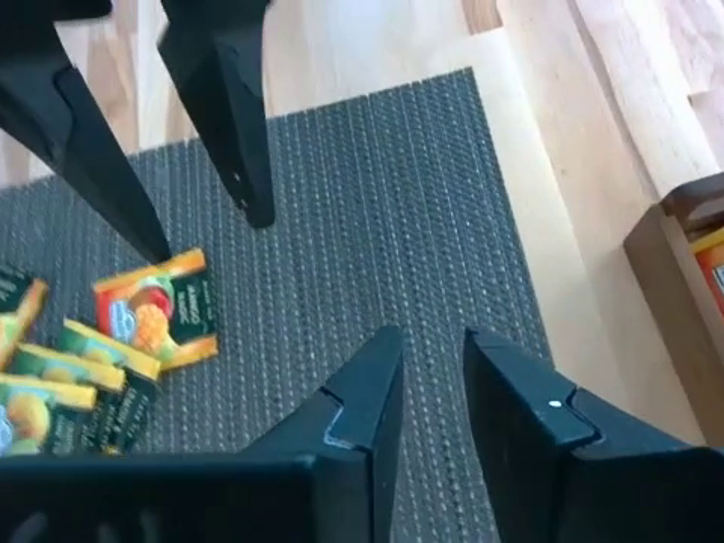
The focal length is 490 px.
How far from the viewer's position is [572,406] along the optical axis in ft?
0.223

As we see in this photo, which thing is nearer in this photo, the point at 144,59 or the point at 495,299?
the point at 495,299

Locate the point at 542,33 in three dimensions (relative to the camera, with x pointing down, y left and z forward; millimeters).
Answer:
(-155, -118, 311)

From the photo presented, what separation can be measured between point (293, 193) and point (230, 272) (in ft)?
0.204

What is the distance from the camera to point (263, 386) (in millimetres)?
278

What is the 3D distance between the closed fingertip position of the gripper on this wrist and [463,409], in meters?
0.157

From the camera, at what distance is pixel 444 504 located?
0.240m

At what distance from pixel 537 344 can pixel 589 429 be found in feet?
0.664

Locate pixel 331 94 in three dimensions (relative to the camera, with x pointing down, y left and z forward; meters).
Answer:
(-0.119, 0.020, 0.331)

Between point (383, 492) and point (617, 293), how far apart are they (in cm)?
22.5

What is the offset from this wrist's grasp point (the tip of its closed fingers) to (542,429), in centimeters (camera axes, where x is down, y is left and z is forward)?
(0.3, -0.7, -4.3)

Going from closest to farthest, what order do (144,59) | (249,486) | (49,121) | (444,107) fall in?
(249,486), (49,121), (444,107), (144,59)

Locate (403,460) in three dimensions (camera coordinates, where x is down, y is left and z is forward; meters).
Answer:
(0.097, -0.022, 0.251)

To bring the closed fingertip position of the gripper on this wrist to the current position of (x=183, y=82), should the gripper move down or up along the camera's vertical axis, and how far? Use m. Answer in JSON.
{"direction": "up", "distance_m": 0.079}

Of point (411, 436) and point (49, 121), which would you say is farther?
point (411, 436)

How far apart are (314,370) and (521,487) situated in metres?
0.208

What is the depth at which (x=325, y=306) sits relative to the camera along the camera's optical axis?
0.285 m

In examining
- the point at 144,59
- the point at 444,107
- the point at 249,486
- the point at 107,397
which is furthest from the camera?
the point at 144,59

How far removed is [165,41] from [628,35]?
0.912 ft

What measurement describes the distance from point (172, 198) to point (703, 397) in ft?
1.058

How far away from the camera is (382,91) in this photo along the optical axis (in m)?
0.323

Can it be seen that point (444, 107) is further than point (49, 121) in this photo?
Yes

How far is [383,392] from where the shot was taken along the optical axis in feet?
0.241

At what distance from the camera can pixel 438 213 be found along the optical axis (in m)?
0.288

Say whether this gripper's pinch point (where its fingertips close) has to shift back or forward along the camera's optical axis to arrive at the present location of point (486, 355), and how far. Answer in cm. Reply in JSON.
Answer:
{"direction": "back", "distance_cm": 2.1}

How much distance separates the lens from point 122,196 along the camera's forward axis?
0.419 ft

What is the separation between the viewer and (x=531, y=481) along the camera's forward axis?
0.230 ft
